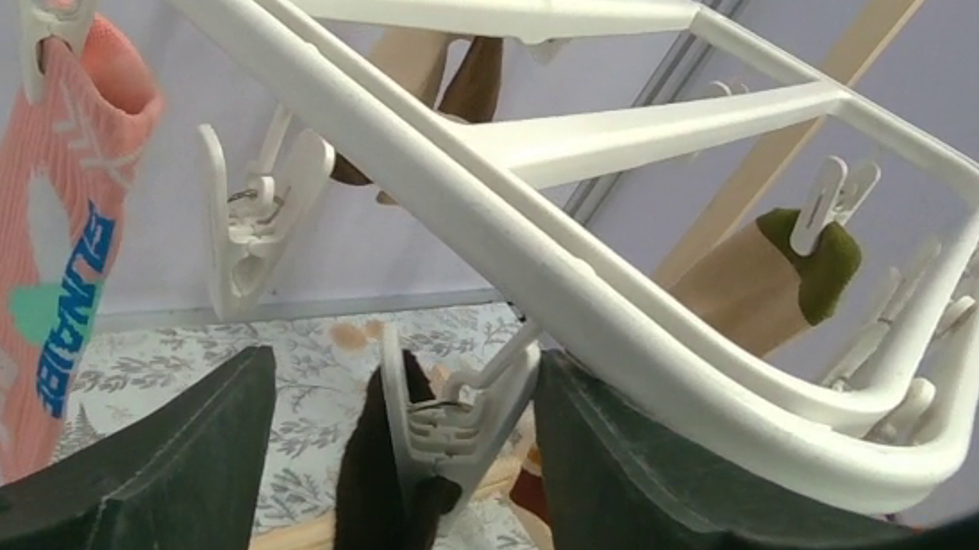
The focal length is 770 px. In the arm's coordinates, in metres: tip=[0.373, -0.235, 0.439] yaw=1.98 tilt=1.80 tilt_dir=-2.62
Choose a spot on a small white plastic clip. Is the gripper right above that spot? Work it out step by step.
Small white plastic clip: pixel (826, 199)
Going straight down, the gripper lands at: (405, 361)
Offset right in the image ≈ 0.221 m
Offset up in the image ≈ 0.213 m
Image right, in the arm's axes = (cos(yaw), sin(yaw)) = (cos(1.98), sin(1.98)) = (-0.398, 0.917)
Image up, in the arm's axes = (-sin(yaw), cos(yaw)) = (-0.917, -0.398)
Move = offset right × image right + offset up × image up = 0.221 × (-0.398, 0.917) + 0.213 × (-0.917, -0.398) = (-0.283, 0.118) m
New position = tip + move = (0.373, -0.235) + (-0.283, 0.118) = (0.090, -0.117) m
Length of the move = √((-0.283)² + 0.118²) = 0.307 m
Lined up (within 0.02 m)? 0.307 ≥ 0.02, so no
